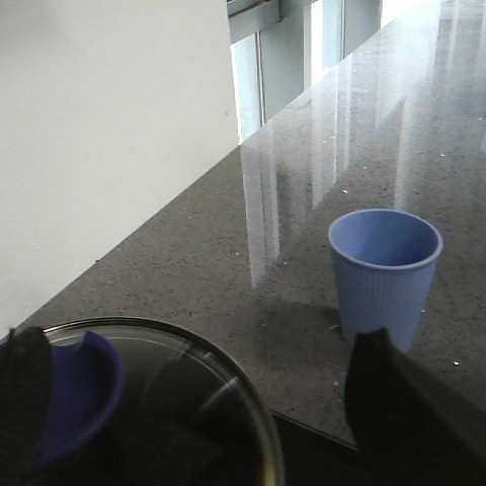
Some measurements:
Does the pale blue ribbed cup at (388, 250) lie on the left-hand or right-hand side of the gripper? right
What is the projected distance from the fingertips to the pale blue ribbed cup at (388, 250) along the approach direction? 29 centimeters
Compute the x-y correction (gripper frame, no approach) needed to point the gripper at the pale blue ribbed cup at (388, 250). right: 16 centimeters and down: 10 centimeters
